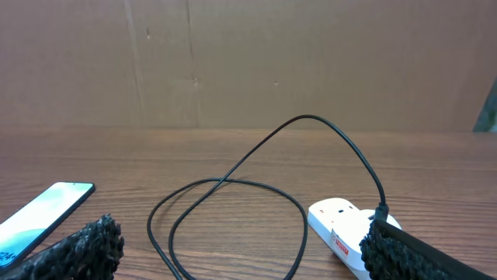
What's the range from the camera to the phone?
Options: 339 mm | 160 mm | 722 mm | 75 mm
339 mm
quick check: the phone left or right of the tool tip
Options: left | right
left
